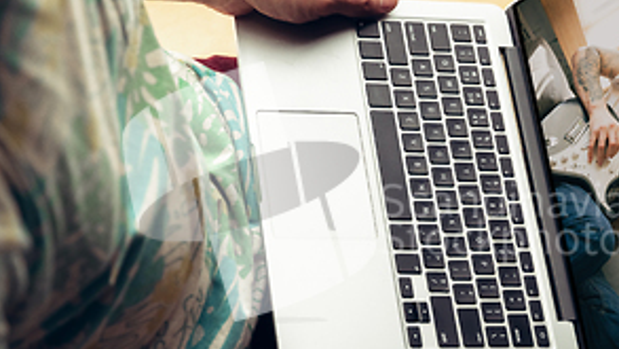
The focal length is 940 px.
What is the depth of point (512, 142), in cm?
81.1
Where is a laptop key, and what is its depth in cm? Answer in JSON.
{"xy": [389, 166], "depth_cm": 77.3}
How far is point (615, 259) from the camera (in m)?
0.74
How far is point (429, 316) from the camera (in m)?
0.73
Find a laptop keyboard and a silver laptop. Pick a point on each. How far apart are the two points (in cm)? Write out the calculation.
Laptop keyboard: at (451, 189), depth ≈ 77.7 cm
Silver laptop: at (491, 153), depth ≈ 80.1 cm
Difference in the image plane ≈ 4.7 cm
Depth difference = 80.1 − 77.7 = 2.4 cm
Straight-line distance = √(difference in the image plane² + depth difference²) = √(4.7² + 2.4²) = 5.3 cm
